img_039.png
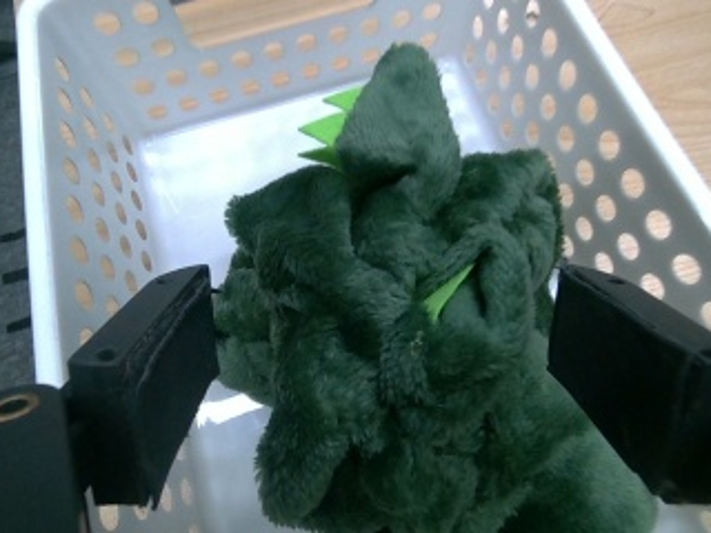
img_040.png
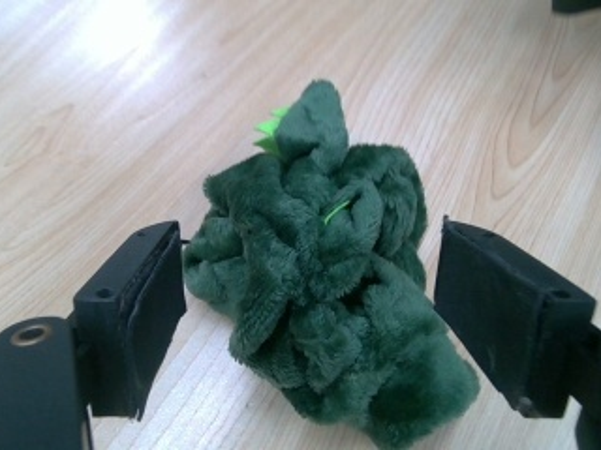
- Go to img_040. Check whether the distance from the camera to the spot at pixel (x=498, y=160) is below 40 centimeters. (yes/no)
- Yes.
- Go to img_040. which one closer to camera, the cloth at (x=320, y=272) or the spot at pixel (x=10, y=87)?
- That's the cloth at (x=320, y=272).
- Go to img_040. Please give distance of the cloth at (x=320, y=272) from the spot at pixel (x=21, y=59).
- 29.9 centimeters or so.
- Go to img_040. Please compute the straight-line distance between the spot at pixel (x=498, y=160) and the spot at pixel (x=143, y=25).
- About 27.9 centimeters.
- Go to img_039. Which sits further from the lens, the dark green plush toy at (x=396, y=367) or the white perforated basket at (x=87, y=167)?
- The white perforated basket is more distant.
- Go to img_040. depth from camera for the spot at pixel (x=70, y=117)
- It's roughly 27.0 centimeters from the lens.
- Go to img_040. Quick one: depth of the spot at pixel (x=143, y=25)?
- About 31.3 centimeters from the camera.
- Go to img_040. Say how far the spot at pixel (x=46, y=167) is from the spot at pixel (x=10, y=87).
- Somewhere around 8.3 centimeters.
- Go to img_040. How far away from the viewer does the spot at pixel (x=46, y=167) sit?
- About 25.1 centimeters from the camera.
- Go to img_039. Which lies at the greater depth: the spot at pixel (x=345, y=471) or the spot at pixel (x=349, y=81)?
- The spot at pixel (x=349, y=81), I'd say.
